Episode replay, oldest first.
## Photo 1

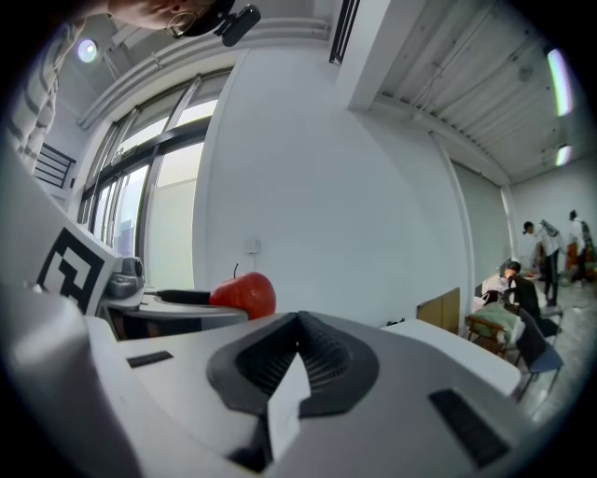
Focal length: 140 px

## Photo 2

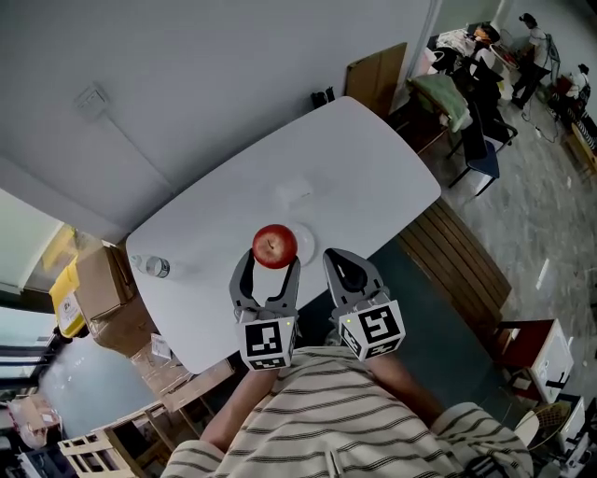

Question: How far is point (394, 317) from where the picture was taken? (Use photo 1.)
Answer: ~30.1 inches.

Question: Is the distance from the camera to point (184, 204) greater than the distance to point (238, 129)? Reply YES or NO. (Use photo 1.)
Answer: YES.

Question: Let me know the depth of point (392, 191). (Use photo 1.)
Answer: ~33.9 inches.

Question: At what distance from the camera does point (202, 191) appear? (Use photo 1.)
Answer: ~29.4 inches.

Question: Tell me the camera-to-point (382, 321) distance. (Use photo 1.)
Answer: ~29.6 inches.

